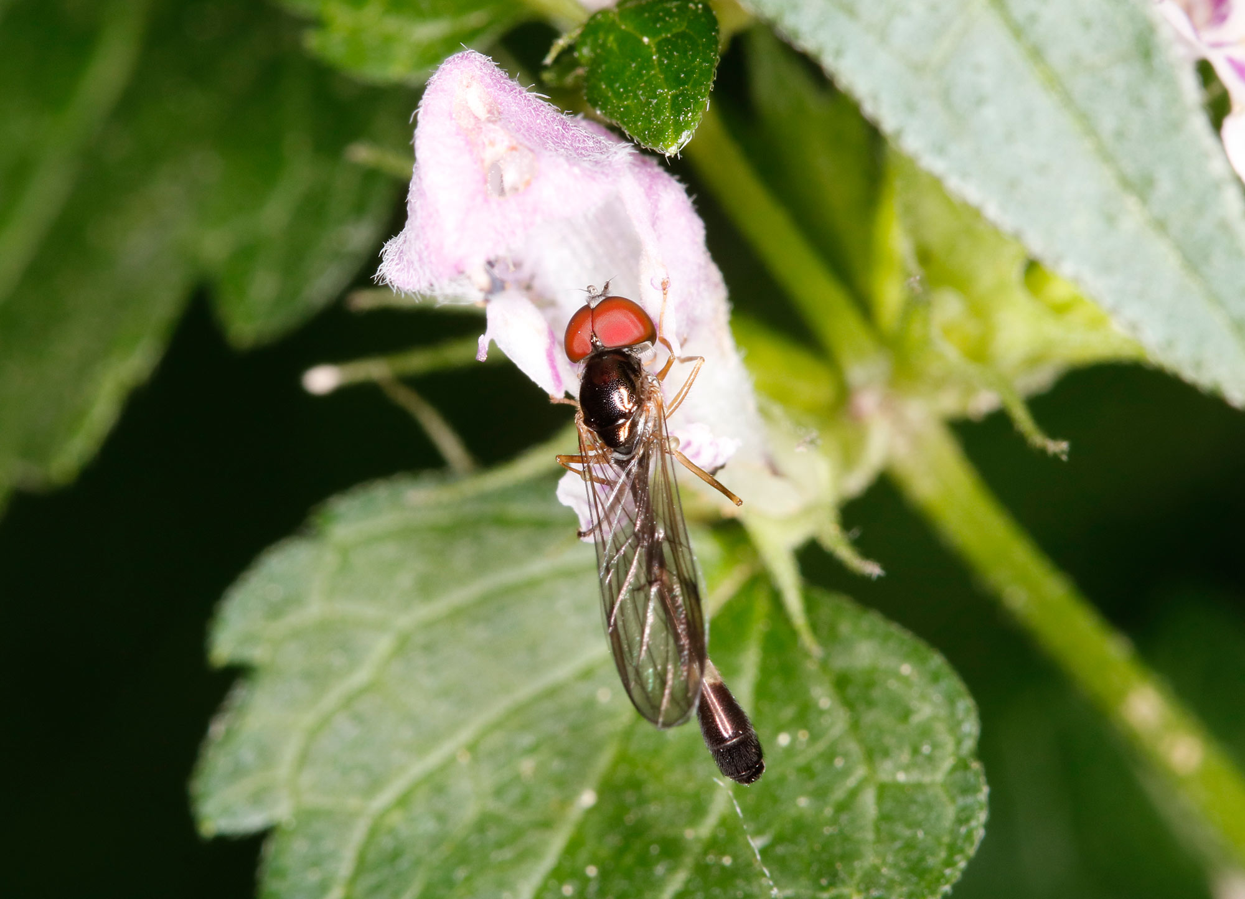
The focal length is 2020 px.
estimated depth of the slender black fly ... 0.033 metres
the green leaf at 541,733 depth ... 0.036 metres
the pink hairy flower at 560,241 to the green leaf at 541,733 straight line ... 0.009 metres
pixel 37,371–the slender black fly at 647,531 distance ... 0.018 metres
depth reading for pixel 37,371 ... 0.045 metres
